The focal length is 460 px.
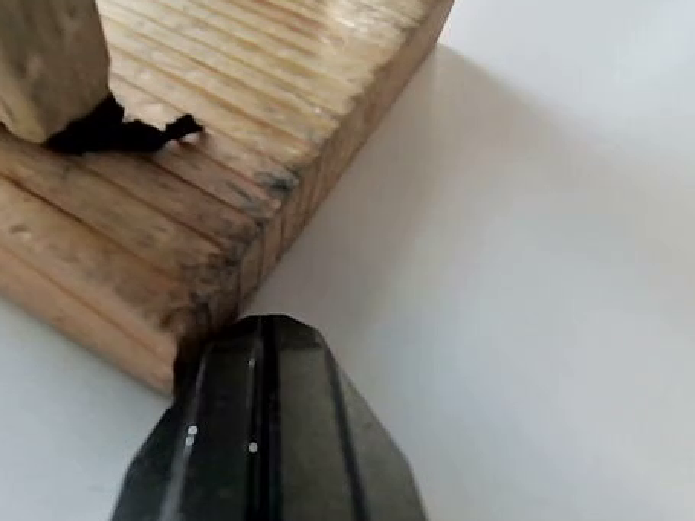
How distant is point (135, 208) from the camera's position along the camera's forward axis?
7.9 cm

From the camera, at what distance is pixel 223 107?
100 millimetres

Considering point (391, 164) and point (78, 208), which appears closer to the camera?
point (78, 208)

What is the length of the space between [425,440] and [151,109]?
8.6 cm

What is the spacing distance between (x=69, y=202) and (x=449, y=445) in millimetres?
84

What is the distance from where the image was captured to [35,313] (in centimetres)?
8.6

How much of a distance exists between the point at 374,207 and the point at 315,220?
1.7cm

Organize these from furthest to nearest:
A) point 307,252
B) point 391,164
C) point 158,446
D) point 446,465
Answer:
point 391,164
point 307,252
point 446,465
point 158,446

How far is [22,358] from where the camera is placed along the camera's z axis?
8.1 cm

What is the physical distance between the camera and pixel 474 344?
0.107m

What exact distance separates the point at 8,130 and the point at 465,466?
10.7 cm

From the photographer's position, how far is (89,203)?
0.077 m

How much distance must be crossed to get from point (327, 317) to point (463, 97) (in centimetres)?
9.6

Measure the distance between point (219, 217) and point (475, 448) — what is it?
6.7 centimetres

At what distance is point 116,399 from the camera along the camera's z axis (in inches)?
3.21

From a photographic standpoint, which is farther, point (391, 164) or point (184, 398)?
point (391, 164)

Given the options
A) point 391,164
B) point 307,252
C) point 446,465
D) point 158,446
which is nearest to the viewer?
point 158,446

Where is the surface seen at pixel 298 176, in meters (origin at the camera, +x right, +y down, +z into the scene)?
(-0.010, -0.017, 0.093)

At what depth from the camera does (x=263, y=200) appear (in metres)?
0.087

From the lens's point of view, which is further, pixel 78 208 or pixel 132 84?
pixel 132 84

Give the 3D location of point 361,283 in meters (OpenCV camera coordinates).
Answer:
(0.003, 0.005, 0.108)

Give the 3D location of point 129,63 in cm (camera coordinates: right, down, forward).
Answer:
(-4.8, -4.3, 10.1)

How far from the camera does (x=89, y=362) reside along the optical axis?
0.084m
